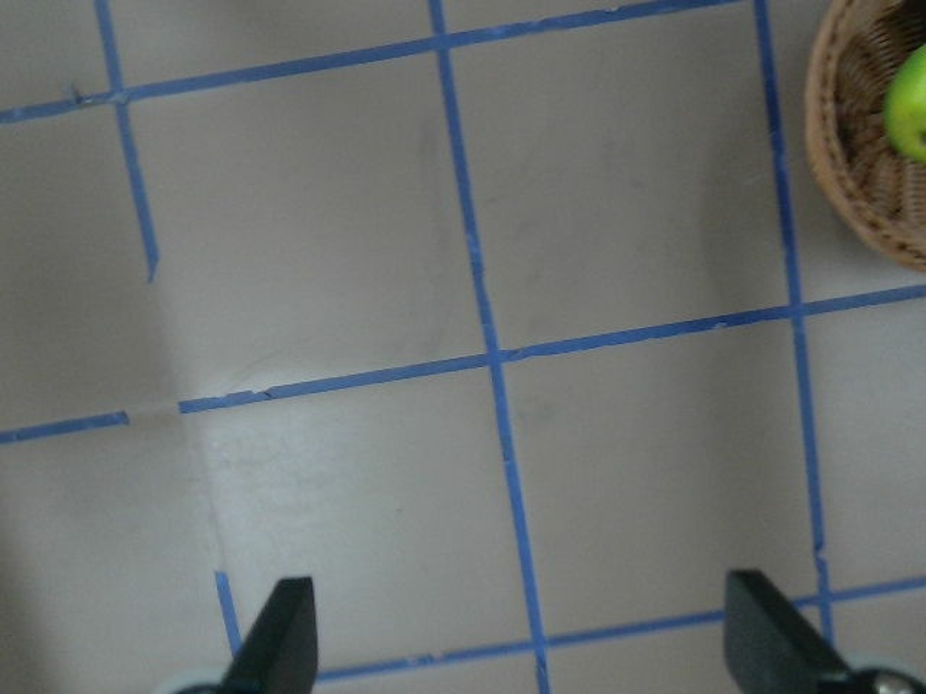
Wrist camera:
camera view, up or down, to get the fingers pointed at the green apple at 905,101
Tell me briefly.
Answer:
I'd say up.
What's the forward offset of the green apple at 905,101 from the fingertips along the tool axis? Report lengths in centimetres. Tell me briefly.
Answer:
Still 29.6 cm.
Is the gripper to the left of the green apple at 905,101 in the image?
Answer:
Yep.
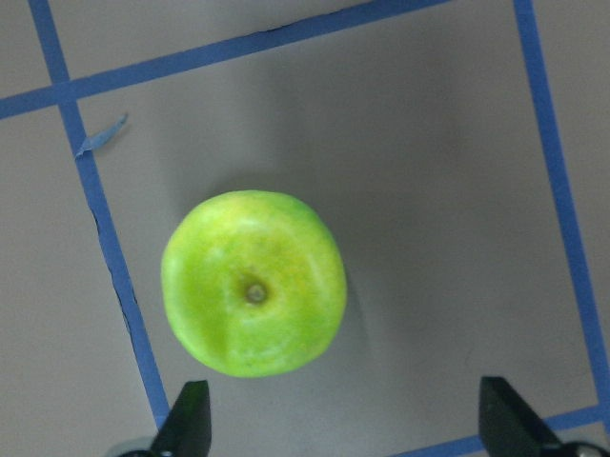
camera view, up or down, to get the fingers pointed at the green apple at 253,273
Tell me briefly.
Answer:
I'd say up.
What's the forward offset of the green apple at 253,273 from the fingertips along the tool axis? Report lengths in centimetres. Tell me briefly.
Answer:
Still 2.3 cm.
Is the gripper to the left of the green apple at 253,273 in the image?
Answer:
Nope.
